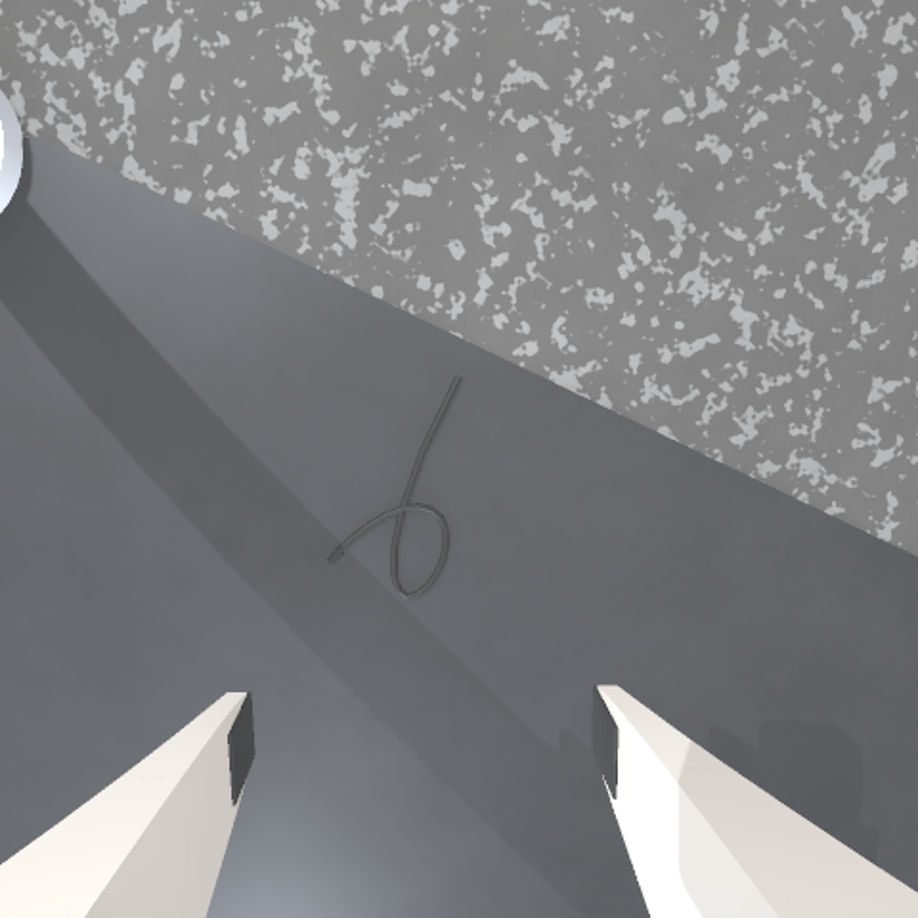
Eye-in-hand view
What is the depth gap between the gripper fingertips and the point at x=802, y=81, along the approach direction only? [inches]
10

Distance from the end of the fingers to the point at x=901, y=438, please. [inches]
14

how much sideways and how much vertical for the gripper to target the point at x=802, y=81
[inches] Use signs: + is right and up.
(8, 8)

